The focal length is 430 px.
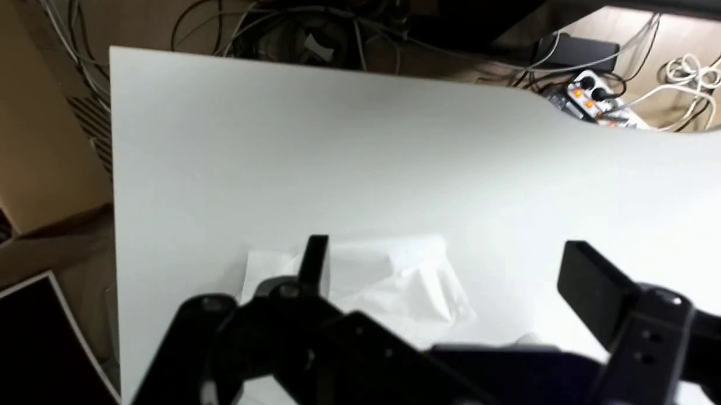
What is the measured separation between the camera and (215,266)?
0.550m

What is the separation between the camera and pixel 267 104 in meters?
0.501

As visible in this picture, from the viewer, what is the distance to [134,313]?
57.5 cm

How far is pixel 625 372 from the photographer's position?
0.255 feet

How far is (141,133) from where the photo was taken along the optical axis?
52.1cm

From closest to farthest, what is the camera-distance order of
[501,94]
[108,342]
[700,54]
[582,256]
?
1. [582,256]
2. [501,94]
3. [700,54]
4. [108,342]

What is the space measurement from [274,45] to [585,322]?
45.63 inches

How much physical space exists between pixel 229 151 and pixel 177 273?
176mm

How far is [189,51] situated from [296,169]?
0.886 meters

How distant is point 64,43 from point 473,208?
1283 mm

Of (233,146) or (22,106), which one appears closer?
(233,146)

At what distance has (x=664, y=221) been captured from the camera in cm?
48.6

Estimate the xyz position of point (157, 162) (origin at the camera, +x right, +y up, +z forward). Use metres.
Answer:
(-0.246, 0.049, 0.527)

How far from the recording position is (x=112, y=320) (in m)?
1.403

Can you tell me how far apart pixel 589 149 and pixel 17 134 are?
105.7 centimetres

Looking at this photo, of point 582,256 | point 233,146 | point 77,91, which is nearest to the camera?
point 582,256

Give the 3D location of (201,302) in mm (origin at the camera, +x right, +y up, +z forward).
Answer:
(-39, -24, 106)

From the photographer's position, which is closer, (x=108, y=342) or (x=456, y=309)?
(x=456, y=309)

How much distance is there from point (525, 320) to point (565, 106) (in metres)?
0.777

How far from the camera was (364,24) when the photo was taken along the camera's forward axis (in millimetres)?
1115

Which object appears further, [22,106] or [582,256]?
[22,106]

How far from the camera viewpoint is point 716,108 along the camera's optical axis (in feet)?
3.569

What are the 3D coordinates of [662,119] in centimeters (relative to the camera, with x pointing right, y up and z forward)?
(78.2, 21.5, 110.9)
